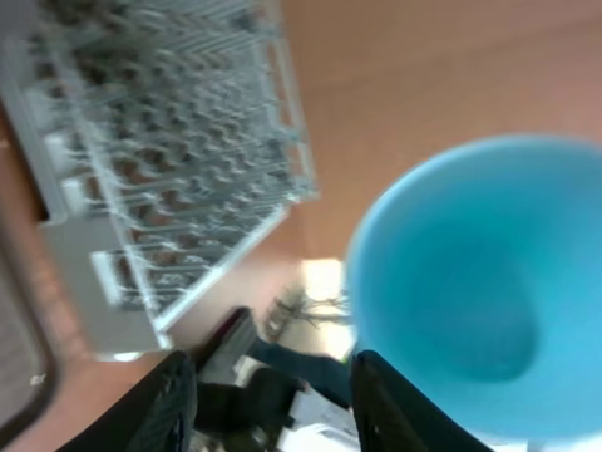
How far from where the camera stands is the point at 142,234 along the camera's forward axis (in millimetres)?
486

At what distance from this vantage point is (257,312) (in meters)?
0.765

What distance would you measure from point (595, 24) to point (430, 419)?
874 millimetres

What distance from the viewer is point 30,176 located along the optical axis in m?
0.368

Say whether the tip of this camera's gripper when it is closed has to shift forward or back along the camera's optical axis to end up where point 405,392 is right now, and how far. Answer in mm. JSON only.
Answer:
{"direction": "back", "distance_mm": 23}

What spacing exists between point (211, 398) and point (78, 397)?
0.514 ft

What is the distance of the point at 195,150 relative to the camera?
1.942 ft

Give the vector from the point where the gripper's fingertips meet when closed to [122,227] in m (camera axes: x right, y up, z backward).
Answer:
(-0.150, 0.032, -0.253)

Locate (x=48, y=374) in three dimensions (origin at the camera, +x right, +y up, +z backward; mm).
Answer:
(-240, -141, -366)

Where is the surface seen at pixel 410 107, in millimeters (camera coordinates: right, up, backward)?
(218, 238, -837)

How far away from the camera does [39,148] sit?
335 millimetres

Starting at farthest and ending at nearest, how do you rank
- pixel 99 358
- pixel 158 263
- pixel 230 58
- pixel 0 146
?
pixel 230 58, pixel 158 263, pixel 99 358, pixel 0 146

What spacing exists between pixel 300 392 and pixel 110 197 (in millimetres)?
311

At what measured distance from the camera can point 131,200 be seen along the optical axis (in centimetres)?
47.2

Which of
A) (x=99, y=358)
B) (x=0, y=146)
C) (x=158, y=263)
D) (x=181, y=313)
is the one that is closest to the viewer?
(x=0, y=146)

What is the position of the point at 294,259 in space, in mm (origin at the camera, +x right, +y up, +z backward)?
(-18, -77, -943)

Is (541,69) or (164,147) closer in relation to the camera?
(164,147)

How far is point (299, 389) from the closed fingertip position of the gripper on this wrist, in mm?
423

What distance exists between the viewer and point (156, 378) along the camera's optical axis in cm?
7.5

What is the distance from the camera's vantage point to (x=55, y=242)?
37.0 cm

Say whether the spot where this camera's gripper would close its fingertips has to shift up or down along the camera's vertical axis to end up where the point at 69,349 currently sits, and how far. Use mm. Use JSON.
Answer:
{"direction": "down", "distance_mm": 92}

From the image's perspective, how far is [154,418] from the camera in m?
0.064

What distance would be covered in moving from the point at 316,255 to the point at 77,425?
69.9 centimetres

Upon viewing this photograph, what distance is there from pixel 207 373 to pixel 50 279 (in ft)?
0.883

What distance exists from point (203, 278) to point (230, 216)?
13.3 cm

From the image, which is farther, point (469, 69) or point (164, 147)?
point (469, 69)

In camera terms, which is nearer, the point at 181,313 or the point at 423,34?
the point at 181,313
